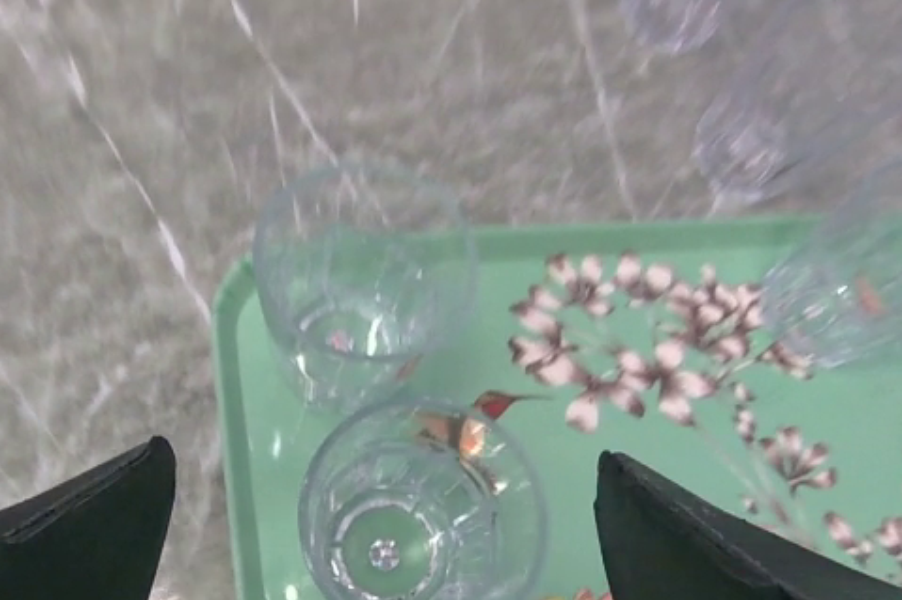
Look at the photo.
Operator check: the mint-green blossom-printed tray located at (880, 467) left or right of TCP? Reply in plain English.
Looks like right.

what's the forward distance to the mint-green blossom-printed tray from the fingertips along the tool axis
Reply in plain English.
13.5 centimetres along the approach axis.

